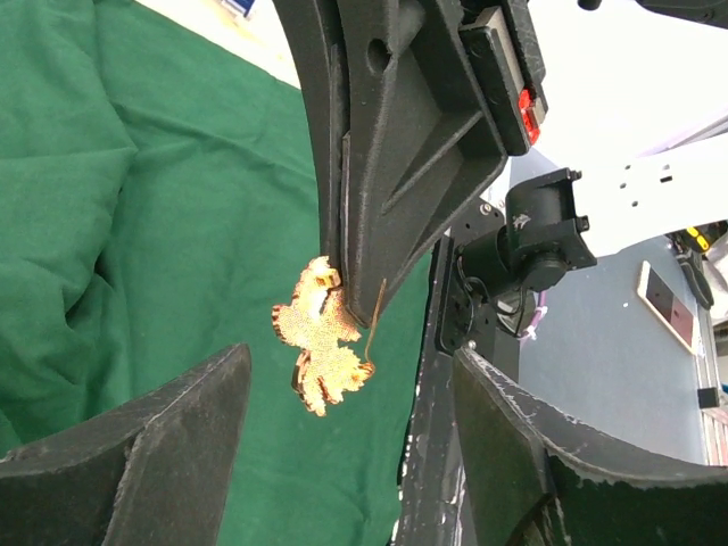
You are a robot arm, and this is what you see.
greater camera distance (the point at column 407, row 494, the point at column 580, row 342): point at column 580, row 342
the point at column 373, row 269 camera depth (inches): 6
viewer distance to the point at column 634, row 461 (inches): 3
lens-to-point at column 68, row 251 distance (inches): 10
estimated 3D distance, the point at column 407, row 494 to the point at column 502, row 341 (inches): 8
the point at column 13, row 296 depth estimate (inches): 8
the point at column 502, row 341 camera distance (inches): 20
